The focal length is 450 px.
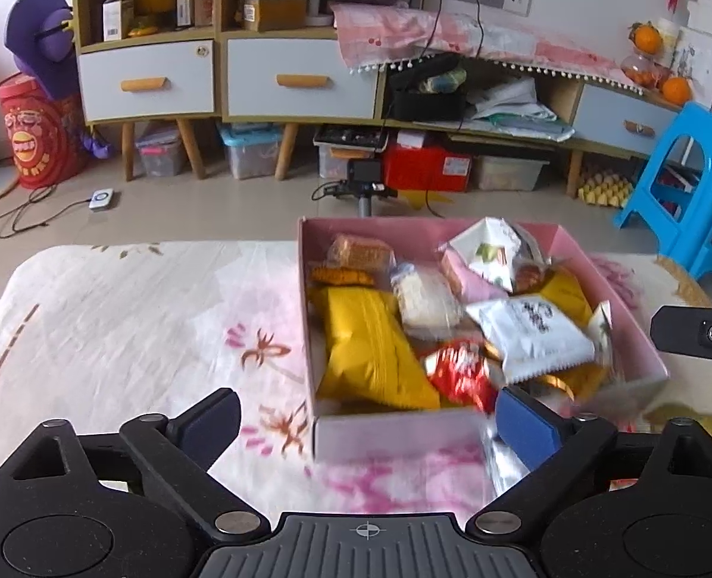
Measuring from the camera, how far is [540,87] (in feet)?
3.77

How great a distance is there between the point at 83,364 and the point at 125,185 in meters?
1.00

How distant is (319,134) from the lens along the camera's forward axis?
109.9 centimetres

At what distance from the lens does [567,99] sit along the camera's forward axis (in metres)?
1.06

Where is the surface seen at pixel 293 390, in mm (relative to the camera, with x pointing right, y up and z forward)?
(-42, -68, 294)

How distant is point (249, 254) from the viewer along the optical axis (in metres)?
0.40

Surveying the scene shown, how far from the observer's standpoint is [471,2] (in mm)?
1075

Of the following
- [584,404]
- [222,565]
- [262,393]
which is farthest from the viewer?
[262,393]

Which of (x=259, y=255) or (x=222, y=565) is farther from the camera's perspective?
(x=259, y=255)

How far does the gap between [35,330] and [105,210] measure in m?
0.85

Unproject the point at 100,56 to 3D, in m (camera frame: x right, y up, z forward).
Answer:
(-0.634, 0.570, 0.853)

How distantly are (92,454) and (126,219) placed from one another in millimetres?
1070

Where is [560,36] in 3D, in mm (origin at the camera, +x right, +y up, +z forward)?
(632, 790, 1118)

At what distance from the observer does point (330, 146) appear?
1082mm

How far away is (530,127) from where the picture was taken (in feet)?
3.48

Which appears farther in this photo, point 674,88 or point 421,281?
point 674,88

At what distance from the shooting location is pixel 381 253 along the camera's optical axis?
1.137ft

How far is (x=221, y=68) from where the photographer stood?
93.0cm

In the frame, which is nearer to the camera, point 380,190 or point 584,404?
point 584,404

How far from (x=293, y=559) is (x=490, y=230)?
0.31 meters

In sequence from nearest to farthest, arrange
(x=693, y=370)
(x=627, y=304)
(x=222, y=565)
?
1. (x=222, y=565)
2. (x=693, y=370)
3. (x=627, y=304)

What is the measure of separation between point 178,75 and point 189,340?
0.87 m

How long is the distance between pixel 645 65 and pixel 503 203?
2.402 feet
